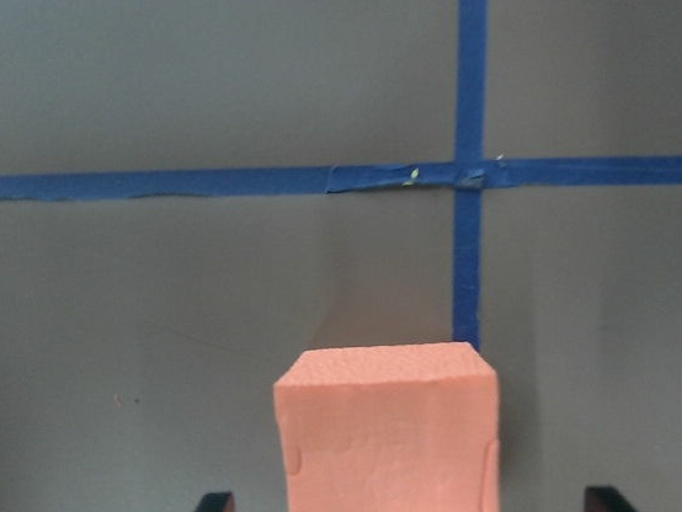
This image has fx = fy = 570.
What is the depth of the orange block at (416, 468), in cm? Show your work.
True span ≈ 5.5 cm
Edge pixels: (287, 475), (496, 465)
Apparent span = √((496 − 287)² + (475 − 465)²) = 209 px
Depth = focal length × true span ÷ apparent span = 570 × 5.5 ÷ 209 = 15.0 cm
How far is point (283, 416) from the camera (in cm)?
14.8
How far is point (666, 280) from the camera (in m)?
0.200
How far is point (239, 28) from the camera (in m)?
0.200
